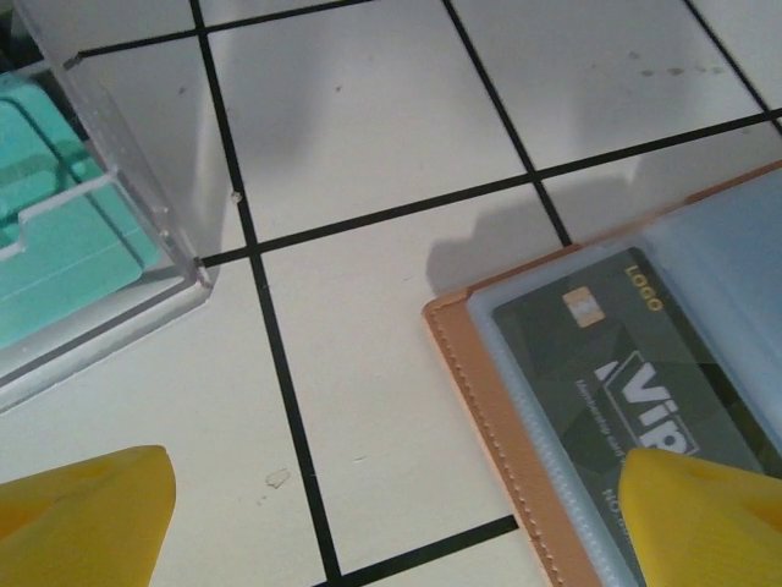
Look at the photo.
> In the left-right direction, how far is the dark credit card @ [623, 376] from the fingers?
[A] 0.065 meters right
[B] 0.065 meters left
[A]
> Tell me how much farther the gripper must advance to line up with the dark credit card.
[A] 0.071 meters
[B] 0.044 meters
[B]
